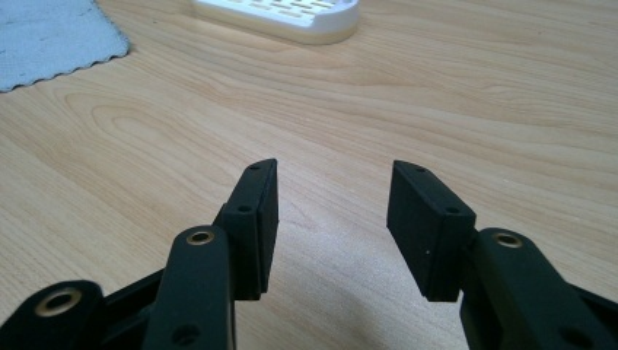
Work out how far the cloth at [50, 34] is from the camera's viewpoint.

About 274 millimetres

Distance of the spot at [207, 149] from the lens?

About 185 millimetres

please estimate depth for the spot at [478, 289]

About 68 millimetres

